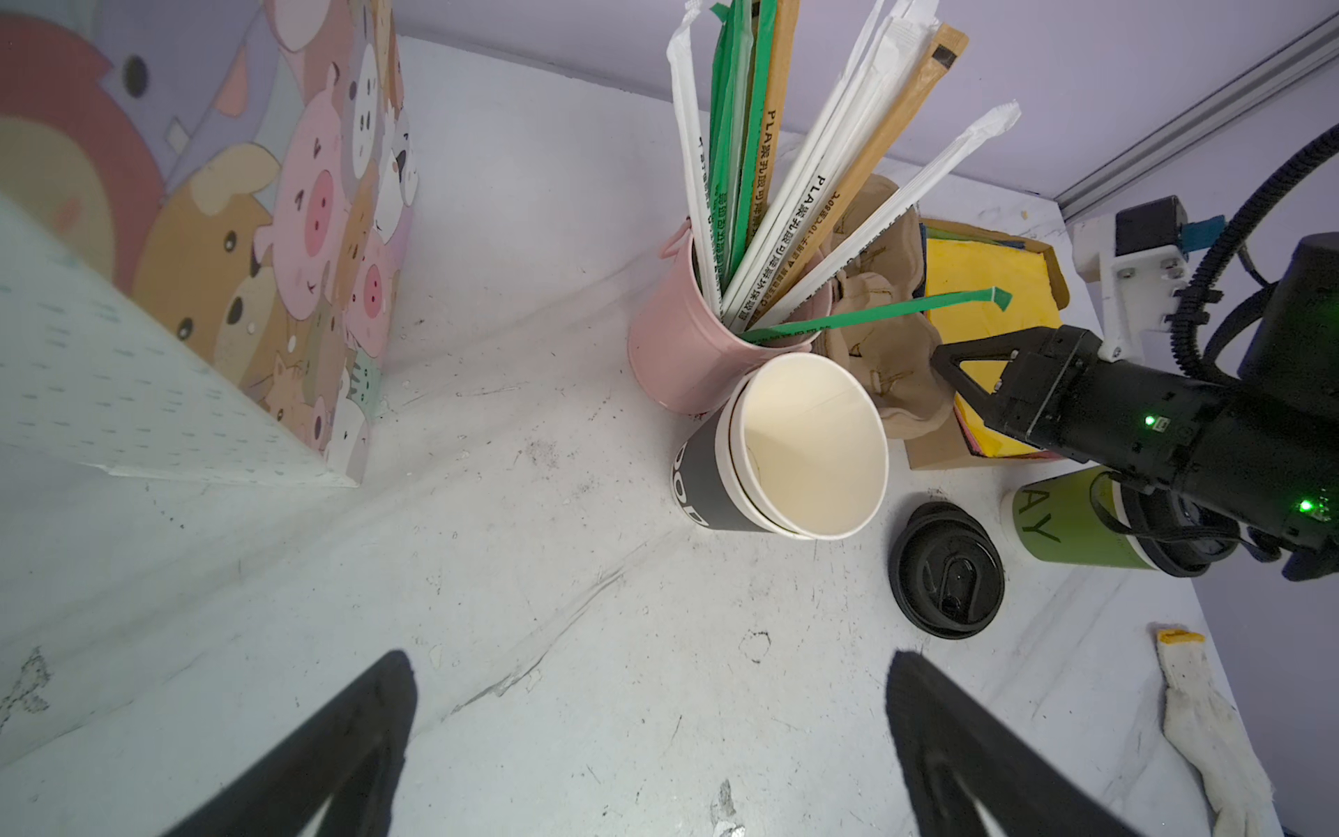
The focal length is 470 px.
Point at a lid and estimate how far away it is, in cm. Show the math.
Location: (946, 570)
Endpoints: (916, 625), (978, 523)
Span in pixels = √((978 − 916)² + (625 − 523)²) = 119 px
True span ≈ 9.3 cm
Depth = focal length × true span ÷ span in pixels = 470 × 9.3 ÷ 119 = 36.7 cm
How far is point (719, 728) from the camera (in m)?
0.30
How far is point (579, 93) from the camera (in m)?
0.40
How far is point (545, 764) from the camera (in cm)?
26.4
